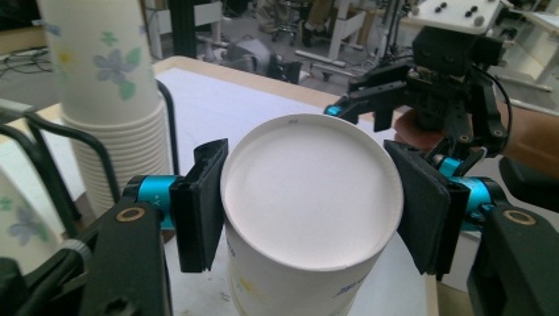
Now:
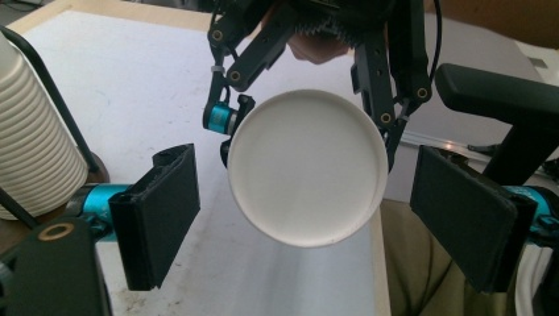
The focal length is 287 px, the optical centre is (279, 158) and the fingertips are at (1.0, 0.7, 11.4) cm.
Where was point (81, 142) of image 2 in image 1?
[176, 172]
